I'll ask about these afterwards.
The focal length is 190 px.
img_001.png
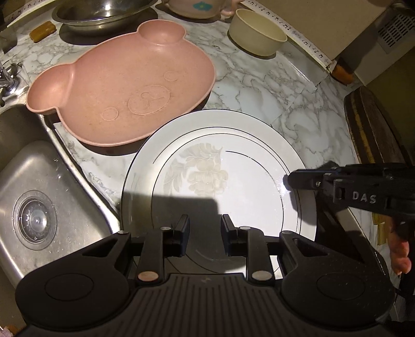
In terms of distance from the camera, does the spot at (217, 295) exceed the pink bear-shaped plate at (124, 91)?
no
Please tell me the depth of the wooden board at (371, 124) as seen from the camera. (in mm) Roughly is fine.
300 mm
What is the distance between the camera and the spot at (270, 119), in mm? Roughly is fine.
267 mm
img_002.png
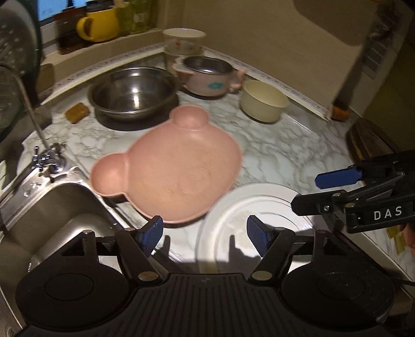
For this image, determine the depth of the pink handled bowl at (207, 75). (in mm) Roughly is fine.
373 mm
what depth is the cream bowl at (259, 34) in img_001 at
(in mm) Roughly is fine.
256 mm
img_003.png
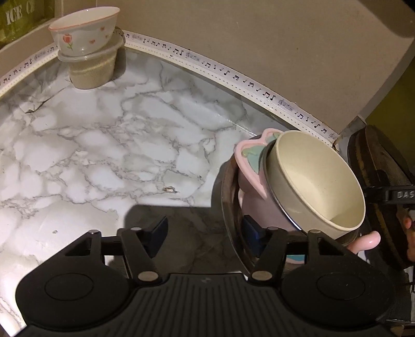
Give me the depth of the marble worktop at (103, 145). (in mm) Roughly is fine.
214 mm
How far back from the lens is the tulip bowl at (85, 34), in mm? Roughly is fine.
166 mm
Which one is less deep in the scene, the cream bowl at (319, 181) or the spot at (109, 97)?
the cream bowl at (319, 181)
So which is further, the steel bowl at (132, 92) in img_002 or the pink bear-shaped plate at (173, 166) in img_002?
the steel bowl
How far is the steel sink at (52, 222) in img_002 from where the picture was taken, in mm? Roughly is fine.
299 mm
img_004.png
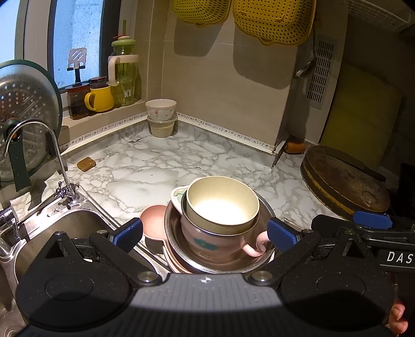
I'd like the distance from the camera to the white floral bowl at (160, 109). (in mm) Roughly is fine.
615 mm
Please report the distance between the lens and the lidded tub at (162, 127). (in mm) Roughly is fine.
675 mm
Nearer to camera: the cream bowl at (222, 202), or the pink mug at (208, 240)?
the pink mug
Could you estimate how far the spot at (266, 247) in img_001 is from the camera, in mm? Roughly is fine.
81 mm
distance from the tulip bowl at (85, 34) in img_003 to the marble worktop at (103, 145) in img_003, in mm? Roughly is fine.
157 mm
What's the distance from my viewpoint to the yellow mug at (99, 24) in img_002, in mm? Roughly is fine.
286 mm
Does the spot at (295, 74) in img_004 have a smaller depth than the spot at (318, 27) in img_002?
no
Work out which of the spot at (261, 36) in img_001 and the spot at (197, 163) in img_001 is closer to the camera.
the spot at (197, 163) in img_001
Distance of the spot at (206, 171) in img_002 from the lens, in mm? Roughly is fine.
309 mm
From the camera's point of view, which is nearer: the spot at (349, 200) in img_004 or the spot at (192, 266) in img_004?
the spot at (192, 266) in img_004
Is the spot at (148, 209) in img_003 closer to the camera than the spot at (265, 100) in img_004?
yes
